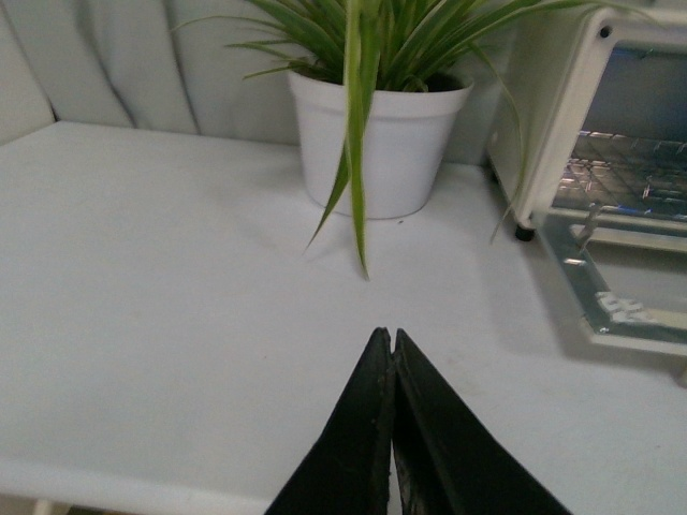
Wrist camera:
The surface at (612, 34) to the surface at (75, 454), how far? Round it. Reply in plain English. Between the surface at (612, 34) and the surface at (75, 454), the distance is 42 cm.
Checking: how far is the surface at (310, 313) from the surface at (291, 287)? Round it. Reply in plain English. The direct distance between the surface at (310, 313) and the surface at (291, 287) works out to 4 cm.
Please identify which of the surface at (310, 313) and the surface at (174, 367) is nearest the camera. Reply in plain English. For the surface at (310, 313) versus the surface at (174, 367), closer to the camera is the surface at (174, 367).
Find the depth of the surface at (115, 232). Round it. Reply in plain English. The camera sees the surface at (115, 232) at a depth of 39 cm.
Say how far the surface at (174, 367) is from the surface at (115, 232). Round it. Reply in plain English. The direct distance between the surface at (174, 367) and the surface at (115, 232) works out to 19 cm.
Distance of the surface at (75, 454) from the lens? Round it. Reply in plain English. From the lens, the surface at (75, 454) is about 22 cm away.
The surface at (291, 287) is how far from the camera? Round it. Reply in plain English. The distance between the camera and the surface at (291, 287) comes out to 34 cm.
